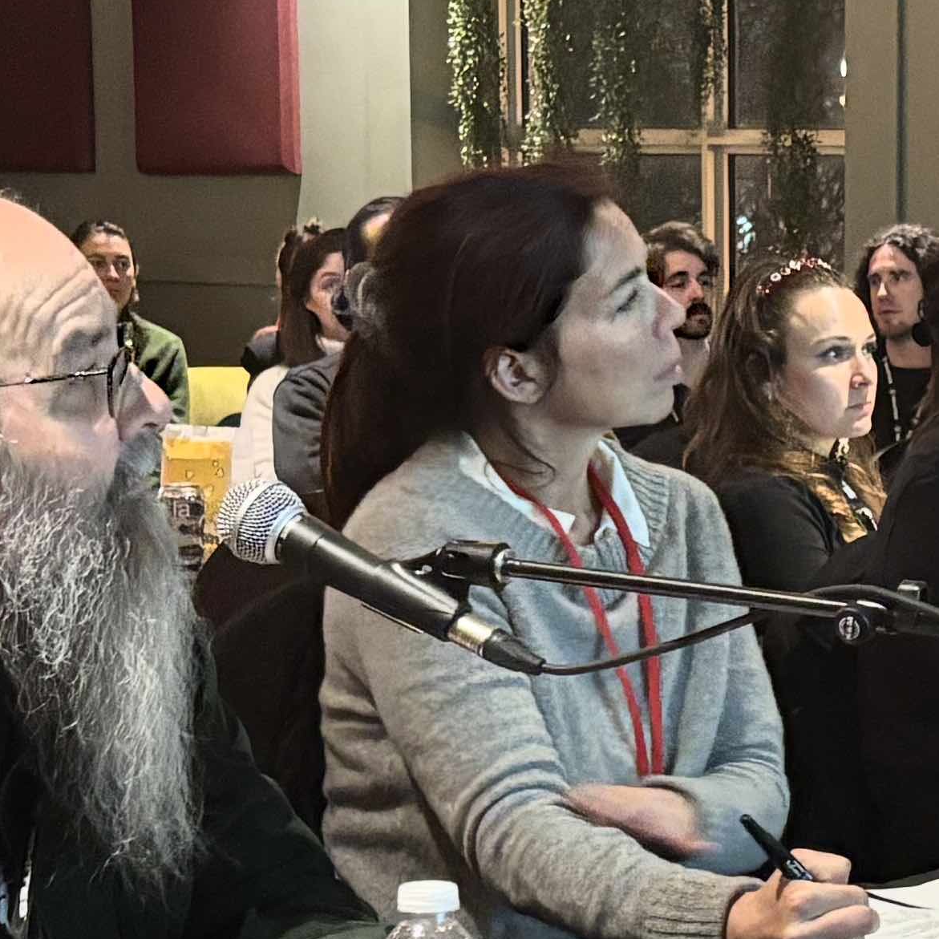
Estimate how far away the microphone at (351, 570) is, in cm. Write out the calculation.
Edges: (222, 501), (544, 663)
Actual span across the line of sight: about 21.1 cm
Span in pixels = sqrt((544 - 222)^2 + (663 - 501)^2) = 360 px
Focal length: about 2550 px
Depth = focal length * actual span / span in pixels = 2550 * 21.1 / 360 = 149.5 cm
